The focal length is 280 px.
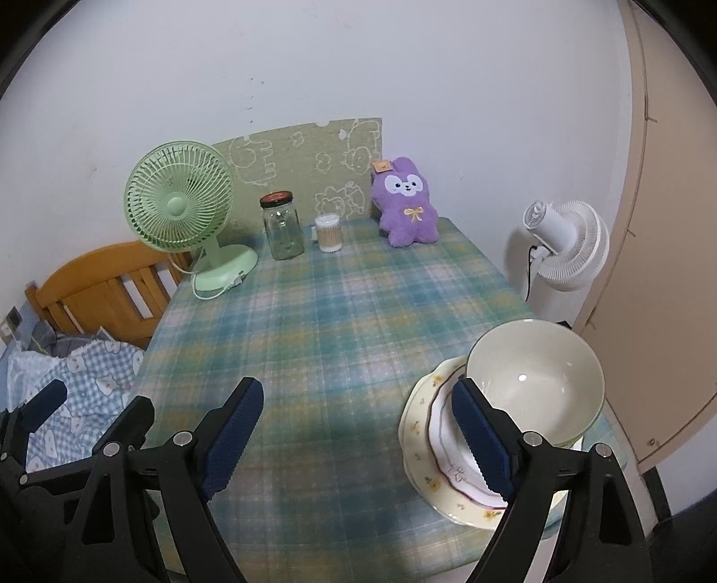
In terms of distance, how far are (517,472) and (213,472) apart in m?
0.090

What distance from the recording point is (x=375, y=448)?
274 millimetres

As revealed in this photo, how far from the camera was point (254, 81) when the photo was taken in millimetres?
430

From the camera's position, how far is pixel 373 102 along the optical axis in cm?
50.9

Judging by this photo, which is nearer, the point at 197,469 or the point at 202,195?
the point at 197,469

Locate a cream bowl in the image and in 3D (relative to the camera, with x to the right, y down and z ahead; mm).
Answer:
(538,372), at (172, 62, 215)

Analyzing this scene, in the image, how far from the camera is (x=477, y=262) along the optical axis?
20.95 inches

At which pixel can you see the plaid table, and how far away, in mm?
[341,323], 429 mm

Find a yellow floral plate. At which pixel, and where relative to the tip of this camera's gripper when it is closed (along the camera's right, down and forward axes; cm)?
(415, 437), offset (5.5, 8.9, 11.1)

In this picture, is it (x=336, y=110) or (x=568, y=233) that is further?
(x=568, y=233)

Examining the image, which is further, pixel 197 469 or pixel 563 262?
pixel 563 262

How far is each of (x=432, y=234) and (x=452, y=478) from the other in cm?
50.9

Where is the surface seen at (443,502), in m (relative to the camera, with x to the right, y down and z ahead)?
(0.075, 0.170, 0.187)

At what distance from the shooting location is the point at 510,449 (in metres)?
0.067

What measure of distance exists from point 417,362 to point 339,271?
10.14 inches

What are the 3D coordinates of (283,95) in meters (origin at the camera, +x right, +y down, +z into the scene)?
(-0.162, -0.472, 0.468)

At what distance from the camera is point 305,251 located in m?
0.614

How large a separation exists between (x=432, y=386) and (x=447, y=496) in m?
0.122

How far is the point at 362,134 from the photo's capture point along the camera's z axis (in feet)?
1.837

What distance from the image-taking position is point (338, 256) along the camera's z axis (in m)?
0.584
